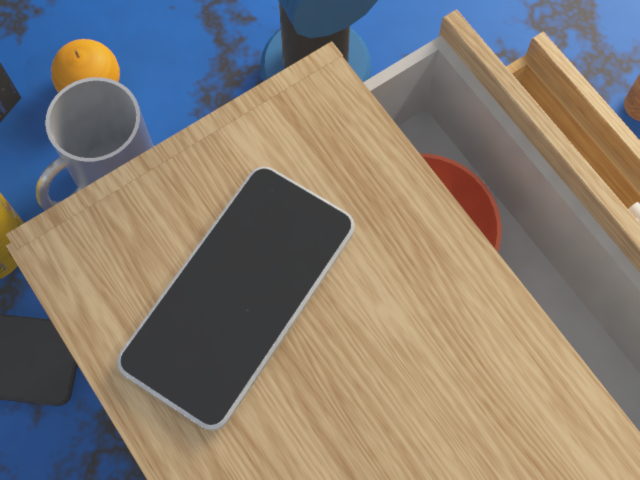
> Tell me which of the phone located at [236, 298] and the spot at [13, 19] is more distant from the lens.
Probably the spot at [13, 19].
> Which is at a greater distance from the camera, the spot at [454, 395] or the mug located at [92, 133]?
The mug located at [92, 133] is more distant.
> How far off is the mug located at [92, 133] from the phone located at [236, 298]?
approx 36.5 centimetres
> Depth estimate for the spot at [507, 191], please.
Roughly 69.7 centimetres.
